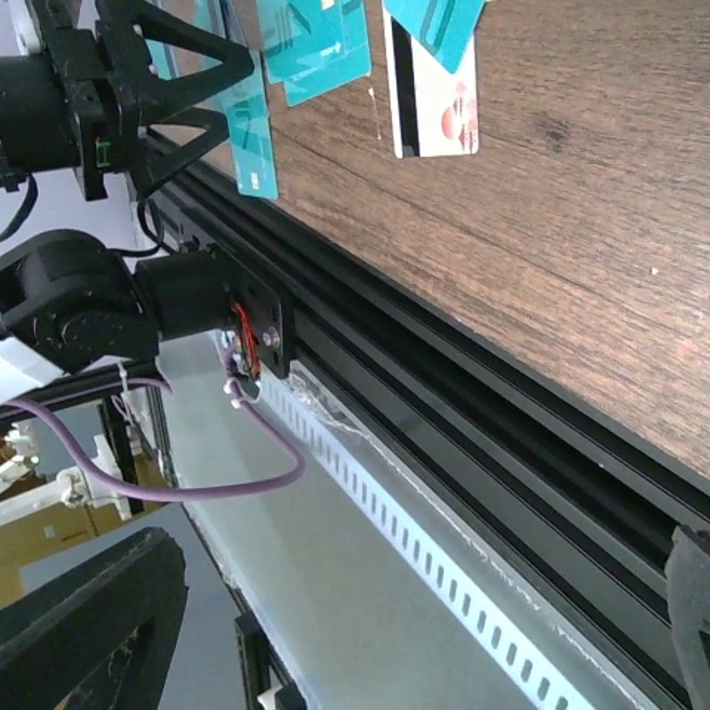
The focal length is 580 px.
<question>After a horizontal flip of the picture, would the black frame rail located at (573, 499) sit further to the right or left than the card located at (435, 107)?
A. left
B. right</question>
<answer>A</answer>
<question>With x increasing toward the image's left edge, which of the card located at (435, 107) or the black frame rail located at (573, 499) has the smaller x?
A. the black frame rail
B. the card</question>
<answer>A</answer>
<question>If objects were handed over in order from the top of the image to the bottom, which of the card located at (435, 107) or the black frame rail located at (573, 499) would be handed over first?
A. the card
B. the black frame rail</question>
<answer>A</answer>
